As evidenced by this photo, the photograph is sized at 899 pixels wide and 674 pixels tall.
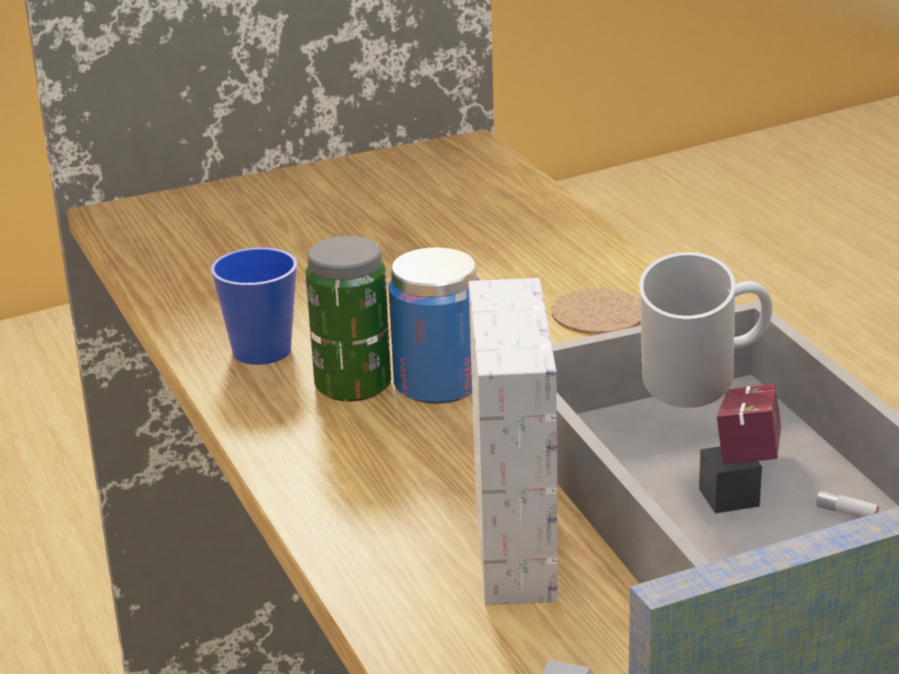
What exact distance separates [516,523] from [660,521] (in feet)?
0.363

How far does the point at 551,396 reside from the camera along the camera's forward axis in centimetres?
132.6

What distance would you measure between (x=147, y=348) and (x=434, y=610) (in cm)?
58.1

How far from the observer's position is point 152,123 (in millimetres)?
2144

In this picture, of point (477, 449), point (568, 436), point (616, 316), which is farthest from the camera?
point (616, 316)

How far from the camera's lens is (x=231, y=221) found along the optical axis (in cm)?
209.7

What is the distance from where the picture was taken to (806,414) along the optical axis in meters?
1.634

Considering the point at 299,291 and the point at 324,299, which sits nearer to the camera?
the point at 324,299

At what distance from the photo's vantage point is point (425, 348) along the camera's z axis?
1.666 metres

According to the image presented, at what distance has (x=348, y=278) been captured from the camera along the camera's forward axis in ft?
5.397

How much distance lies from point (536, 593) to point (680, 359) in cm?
25.6

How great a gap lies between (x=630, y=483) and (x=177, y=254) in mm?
777

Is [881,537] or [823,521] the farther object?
[823,521]

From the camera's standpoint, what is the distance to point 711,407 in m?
1.669

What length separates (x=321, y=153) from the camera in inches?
88.72

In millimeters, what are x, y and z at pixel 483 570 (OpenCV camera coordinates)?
(27, 183, 1404)

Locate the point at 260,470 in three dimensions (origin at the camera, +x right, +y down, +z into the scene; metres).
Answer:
(-0.170, 0.120, 1.603)
